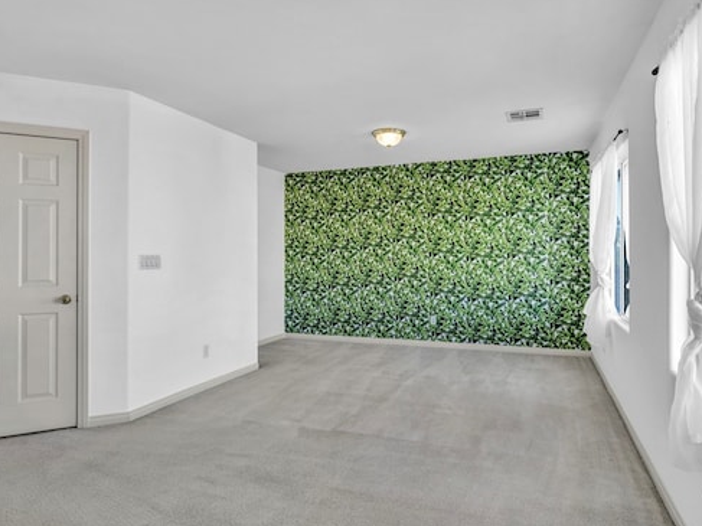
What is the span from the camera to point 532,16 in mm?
2453

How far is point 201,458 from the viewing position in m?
3.02

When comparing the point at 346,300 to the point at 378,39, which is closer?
the point at 378,39

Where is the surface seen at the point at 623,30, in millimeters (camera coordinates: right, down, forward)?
(1627, -1384, 2564)

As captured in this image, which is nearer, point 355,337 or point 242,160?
point 242,160

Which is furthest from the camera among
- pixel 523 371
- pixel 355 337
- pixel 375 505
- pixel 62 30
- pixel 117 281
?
pixel 355 337

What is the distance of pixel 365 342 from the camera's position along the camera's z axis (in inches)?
262

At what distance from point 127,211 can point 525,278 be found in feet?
15.2

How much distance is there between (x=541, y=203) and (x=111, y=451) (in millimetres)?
5223

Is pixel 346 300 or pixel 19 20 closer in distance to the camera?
pixel 19 20

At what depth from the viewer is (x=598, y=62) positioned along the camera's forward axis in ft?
9.77

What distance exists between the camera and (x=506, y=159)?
5.88 metres

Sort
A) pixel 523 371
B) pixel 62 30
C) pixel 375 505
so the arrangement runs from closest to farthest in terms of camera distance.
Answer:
pixel 375 505, pixel 62 30, pixel 523 371

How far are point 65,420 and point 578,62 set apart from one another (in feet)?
15.2

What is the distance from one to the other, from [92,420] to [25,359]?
2.20 ft

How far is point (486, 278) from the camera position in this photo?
6.02 metres

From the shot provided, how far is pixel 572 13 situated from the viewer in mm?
2408

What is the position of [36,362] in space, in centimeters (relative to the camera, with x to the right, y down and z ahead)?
(-237, 75, 363)

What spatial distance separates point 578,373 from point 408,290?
2525 mm

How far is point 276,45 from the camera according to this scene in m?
2.91

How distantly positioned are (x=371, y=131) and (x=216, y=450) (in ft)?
11.0

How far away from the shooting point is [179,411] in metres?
3.96

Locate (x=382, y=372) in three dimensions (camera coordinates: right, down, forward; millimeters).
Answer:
(366, 1222, 5020)
